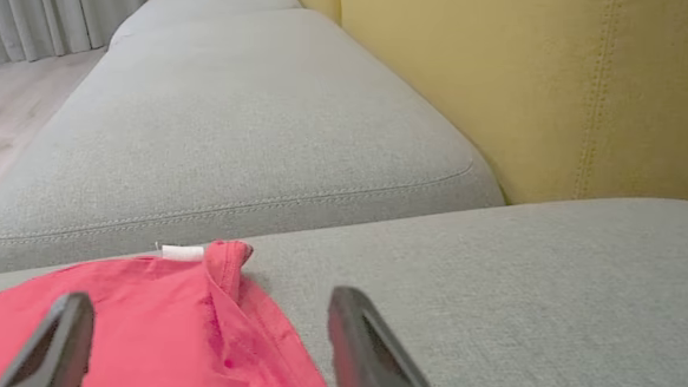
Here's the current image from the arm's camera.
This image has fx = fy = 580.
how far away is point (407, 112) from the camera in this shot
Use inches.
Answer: 27.8 in.
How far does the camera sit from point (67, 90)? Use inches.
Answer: 97.4 in.
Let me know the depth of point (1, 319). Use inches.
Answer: 11.7 in.
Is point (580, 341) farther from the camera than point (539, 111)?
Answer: No.
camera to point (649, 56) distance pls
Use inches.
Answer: 20.6 in.
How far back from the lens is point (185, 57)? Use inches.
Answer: 39.1 in.
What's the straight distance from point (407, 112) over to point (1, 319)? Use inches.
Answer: 20.1 in.
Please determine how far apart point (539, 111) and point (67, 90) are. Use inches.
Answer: 93.5 in.
